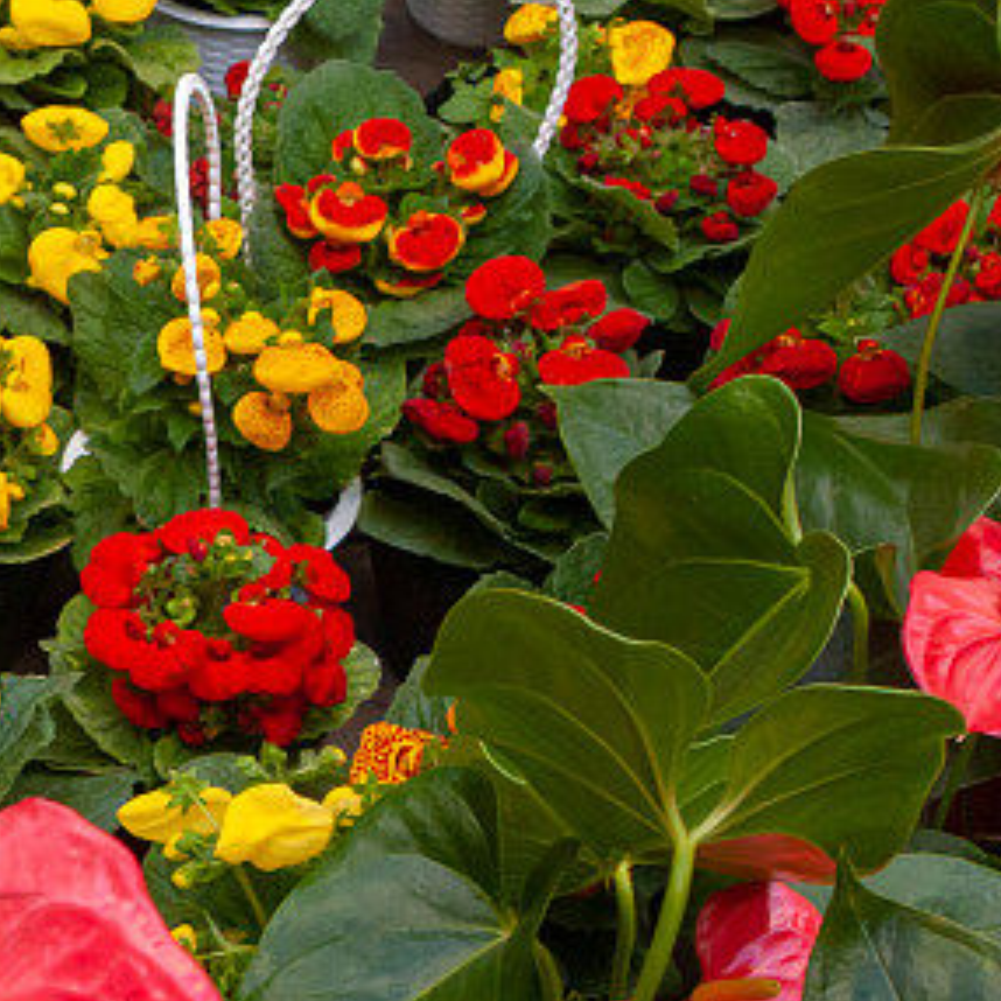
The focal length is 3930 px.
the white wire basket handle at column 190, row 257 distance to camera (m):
1.42
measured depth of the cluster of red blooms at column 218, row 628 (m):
1.46
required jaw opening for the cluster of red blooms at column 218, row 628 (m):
0.10
